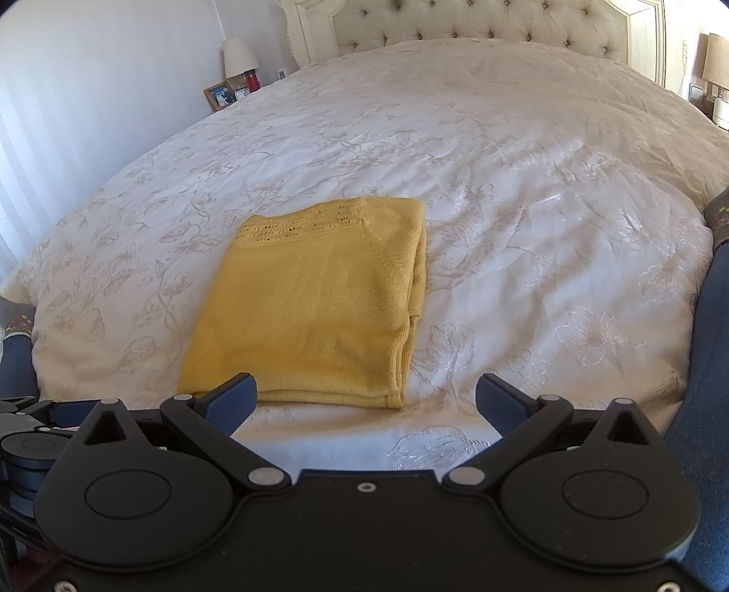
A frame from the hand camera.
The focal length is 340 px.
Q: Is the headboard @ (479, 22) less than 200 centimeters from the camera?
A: Yes
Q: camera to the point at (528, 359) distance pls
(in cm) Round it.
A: Around 23 centimeters
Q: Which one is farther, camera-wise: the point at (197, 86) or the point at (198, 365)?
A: The point at (197, 86)
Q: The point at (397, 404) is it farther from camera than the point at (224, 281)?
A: No
